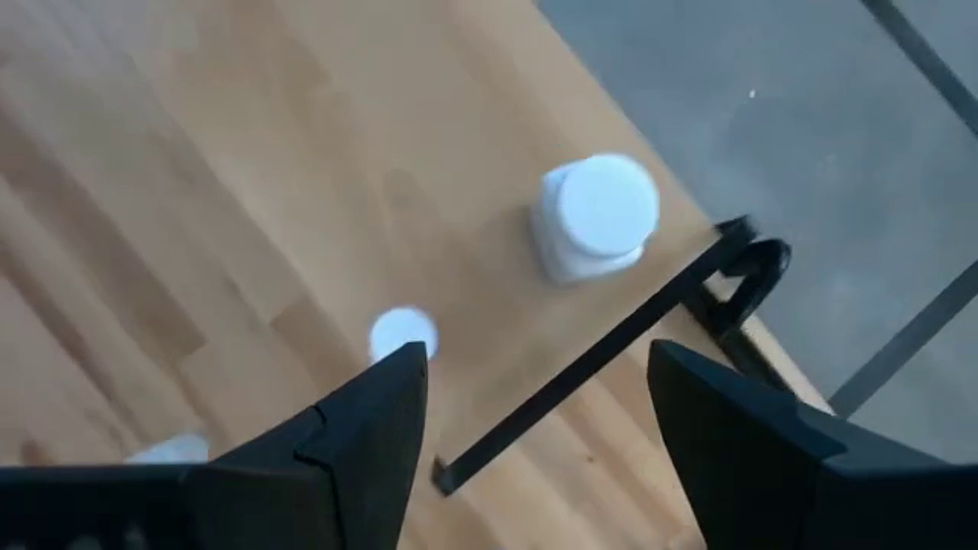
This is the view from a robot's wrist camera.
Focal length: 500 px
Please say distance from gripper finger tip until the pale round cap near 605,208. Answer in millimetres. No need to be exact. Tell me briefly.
Close to 95 mm.
